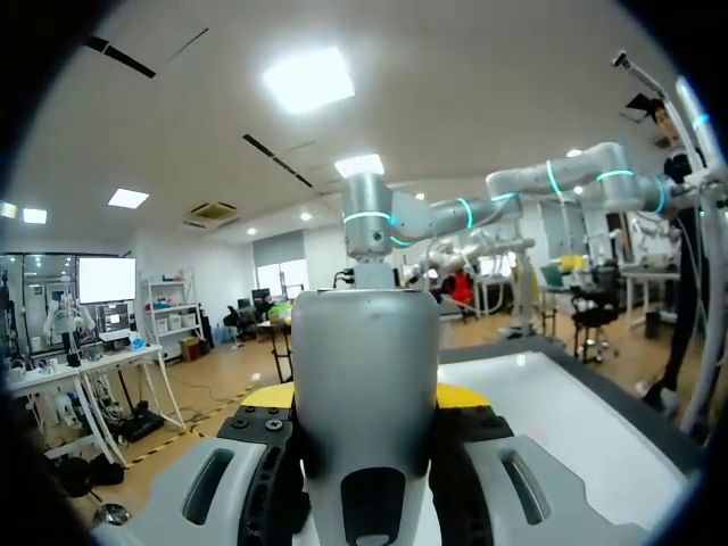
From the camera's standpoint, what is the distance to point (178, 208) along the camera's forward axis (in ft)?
9.344

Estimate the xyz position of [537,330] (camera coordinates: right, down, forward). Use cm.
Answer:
(175.7, 51.6, 204.5)

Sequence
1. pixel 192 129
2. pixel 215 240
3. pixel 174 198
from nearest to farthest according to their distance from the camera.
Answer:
pixel 192 129, pixel 174 198, pixel 215 240

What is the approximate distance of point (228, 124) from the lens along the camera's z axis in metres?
1.580

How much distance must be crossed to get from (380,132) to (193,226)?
12.918 feet

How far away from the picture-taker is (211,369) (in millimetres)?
2880

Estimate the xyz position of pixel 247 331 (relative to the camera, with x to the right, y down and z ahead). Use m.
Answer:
(-2.715, 1.121, 4.799)

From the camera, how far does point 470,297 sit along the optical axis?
13.682 ft

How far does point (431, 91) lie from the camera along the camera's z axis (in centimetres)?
164.9

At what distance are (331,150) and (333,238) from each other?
269.2 cm

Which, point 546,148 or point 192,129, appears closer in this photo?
point 192,129

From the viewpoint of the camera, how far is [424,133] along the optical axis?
94.92 inches

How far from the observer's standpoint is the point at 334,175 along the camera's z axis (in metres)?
3.335

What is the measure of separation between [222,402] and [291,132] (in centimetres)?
284.9

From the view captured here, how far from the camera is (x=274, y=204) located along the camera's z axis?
3942 millimetres

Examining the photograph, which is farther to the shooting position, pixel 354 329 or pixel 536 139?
pixel 536 139

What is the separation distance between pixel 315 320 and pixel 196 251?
5.545m

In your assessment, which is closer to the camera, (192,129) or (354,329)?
(354,329)

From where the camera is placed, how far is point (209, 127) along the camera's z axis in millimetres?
1515

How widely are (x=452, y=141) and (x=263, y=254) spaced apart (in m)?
4.768

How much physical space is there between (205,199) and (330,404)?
158.74 inches

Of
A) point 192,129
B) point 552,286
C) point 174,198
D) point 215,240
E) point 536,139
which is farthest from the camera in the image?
point 215,240

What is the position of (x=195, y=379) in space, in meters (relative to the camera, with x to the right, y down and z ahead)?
(-2.336, 1.316, 2.409)
